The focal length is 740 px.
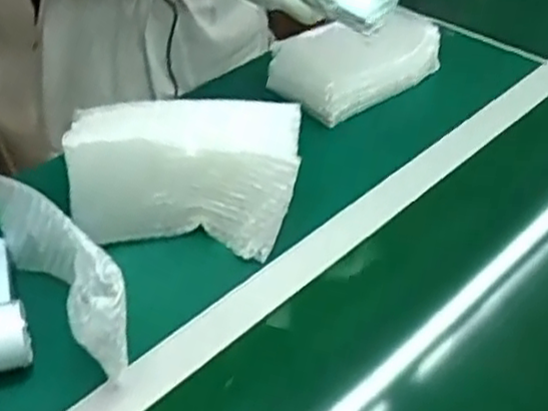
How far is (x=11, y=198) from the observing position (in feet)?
2.092

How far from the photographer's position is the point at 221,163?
2.219ft

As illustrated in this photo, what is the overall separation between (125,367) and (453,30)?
0.687 metres

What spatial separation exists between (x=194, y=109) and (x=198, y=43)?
270 millimetres

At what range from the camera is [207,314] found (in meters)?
0.644

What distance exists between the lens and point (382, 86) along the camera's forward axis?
0.949 metres

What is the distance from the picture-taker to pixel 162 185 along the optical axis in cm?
68.9

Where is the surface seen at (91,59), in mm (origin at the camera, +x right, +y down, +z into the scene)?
(-228, -182, 923)

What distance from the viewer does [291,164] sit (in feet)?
2.184

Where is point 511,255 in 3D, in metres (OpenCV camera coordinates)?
(0.417, 0.087, 1.310)

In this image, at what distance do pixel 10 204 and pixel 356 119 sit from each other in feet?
1.434

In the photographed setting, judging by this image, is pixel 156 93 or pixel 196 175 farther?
pixel 156 93

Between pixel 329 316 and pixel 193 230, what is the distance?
0.179m

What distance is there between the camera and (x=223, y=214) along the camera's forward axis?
0.722 m

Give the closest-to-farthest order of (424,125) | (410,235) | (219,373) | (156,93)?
(219,373), (410,235), (156,93), (424,125)

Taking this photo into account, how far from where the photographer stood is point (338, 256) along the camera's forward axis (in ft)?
2.449

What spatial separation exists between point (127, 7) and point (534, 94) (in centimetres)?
52.1

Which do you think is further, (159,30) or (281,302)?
(159,30)

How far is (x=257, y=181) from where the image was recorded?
68.8cm

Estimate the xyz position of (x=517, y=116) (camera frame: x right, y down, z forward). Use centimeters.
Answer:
(30.3, -11.0, 92.9)

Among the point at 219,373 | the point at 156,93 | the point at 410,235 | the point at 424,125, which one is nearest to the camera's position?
the point at 219,373

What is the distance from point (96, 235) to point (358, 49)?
334 millimetres

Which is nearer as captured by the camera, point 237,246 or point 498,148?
point 237,246
